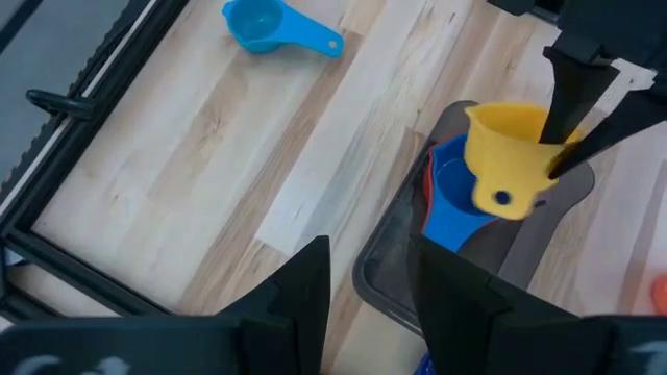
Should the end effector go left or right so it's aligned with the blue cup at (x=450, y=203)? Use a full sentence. To bring the tool in line with the blue cup at (x=450, y=203), nudge it right.
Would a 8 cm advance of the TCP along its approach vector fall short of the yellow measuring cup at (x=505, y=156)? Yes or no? yes
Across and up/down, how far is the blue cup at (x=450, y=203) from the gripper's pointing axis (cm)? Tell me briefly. Move 8.8 cm right and 5.5 cm down.
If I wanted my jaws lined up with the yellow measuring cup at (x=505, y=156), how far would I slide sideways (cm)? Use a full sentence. The off-center distance of the yellow measuring cup at (x=505, y=156) from the gripper centerline is 10.4 cm right.
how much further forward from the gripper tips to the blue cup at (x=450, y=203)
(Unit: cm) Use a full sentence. In the pointing direction, the distance still to close between the jaws and the blue cup at (x=450, y=203) is 17.6 cm.
